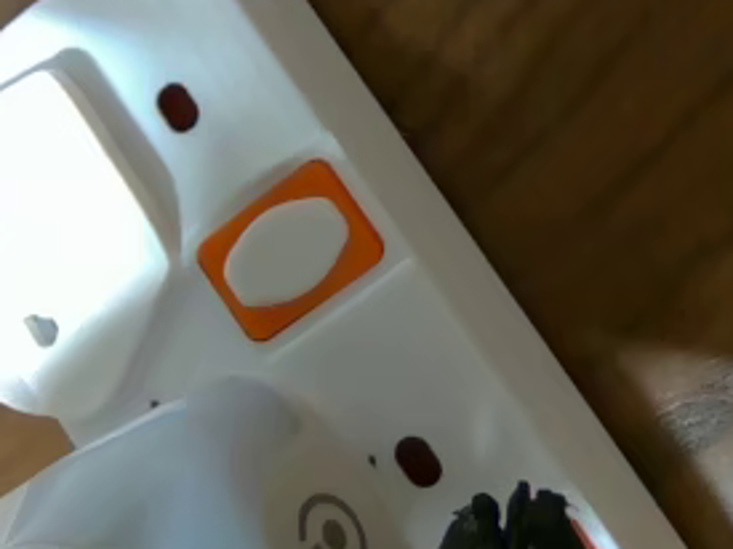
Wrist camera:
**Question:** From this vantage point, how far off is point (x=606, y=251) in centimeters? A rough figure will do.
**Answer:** 12 cm

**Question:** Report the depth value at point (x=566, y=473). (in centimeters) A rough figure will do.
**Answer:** 11 cm

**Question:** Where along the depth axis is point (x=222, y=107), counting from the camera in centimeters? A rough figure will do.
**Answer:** 12 cm

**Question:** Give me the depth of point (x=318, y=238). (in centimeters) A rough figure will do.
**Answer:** 11 cm

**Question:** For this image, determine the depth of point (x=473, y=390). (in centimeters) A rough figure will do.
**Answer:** 11 cm

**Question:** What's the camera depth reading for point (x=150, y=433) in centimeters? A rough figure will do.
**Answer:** 10 cm

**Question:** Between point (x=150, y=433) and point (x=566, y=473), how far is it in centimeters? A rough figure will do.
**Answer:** 5 cm

